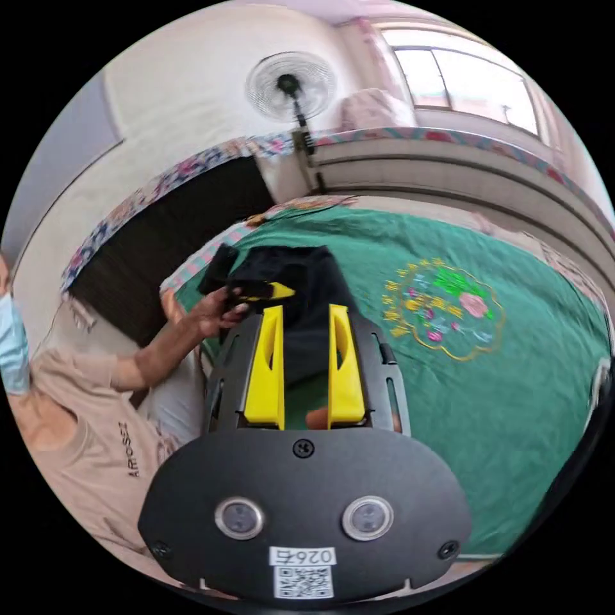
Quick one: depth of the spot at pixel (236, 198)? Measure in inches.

96.3 inches

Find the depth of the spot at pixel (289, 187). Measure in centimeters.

316.6 centimeters

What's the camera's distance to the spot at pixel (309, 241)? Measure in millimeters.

1660 millimeters

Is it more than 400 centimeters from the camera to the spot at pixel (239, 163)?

No

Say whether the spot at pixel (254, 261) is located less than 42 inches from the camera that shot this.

No

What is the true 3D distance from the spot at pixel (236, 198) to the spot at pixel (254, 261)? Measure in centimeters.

173.7 centimeters

